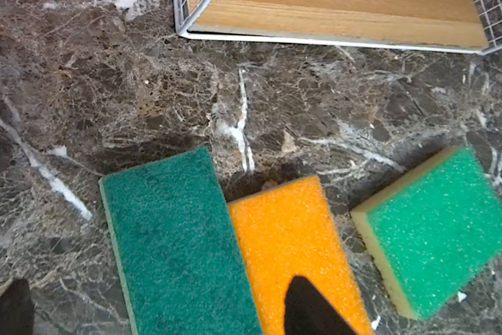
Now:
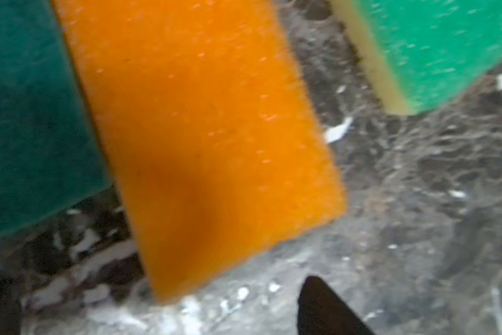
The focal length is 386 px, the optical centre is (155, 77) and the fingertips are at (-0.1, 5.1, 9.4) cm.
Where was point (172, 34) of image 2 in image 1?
[297, 268]
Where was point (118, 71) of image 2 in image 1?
[272, 289]
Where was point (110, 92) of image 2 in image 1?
[269, 301]
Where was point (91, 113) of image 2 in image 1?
[261, 314]
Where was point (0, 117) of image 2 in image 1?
[218, 314]
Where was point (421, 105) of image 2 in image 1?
[421, 315]
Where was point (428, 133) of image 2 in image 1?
[422, 328]
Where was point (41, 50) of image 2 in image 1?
[237, 275]
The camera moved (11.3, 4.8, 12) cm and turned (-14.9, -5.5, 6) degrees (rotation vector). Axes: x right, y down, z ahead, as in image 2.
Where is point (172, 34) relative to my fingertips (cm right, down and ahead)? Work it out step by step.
In image 1: (297, 268)
Lens distortion: small
Corrected for the turn = (297, 268) rotated by (14.9, 5.5, -6) degrees = (340, 144)
Shift in x = 340 - 172 = 168 px
Pixels from centre = 340 - 155 = 185 px
Depth = (focal length * move right - pixels from centre * move ahead) / shift = (386 * 11.3 - 185 * 12) / 168 = (4361.8 - 2220) / 168 = 2141.8 / 168 = 12.7 cm
Right of the camera = (x - centre x) * depth / focal length = (172 - 155) * 12.7 / 386 = 0.6 cm
Down from the camera = (y - centre y) * depth / focal length = (34 - 77) * 12.7 / 386 = -1.4 cm
From the fingertips = (right, down, depth) - fingertips = (0.6, -1.4, 12.7) - (-0.1, 5.1, 9.4) = (0.7, -6.5, 3.3) cm
Between the fingers? no
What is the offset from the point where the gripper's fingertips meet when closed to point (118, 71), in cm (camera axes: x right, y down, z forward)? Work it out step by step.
In image 1: (272, 289)
Lens distortion: small
Corrected for the turn = (272, 289) rotated by (14.9, 5.5, -6) degrees = (316, 163)
Shift in x = 316 - 118 = 198 px
Pixels from centre = 316 - 155 = 161 px
Depth = (focal length * move right - pixels from centre * move ahead) / shift = (386 * 11.3 - 161 * 12) / 198 = (4361.8 - 1932) / 198 = 2429.8 / 198 = 12.3 cm
Right of the camera = (x - centre x) * depth / focal length = (118 - 155) * 12.3 / 386 = -1.2 cm
Down from the camera = (y - centre y) * depth / focal length = (71 - 77) * 12.3 / 386 = -0.2 cm
From the fingertips = (right, down, depth) - fingertips = (-1.2, -0.2, 12.3) - (-0.1, 5.1, 9.4) = (-1.1, -5.3, 2.9) cm
Between the fingers? no
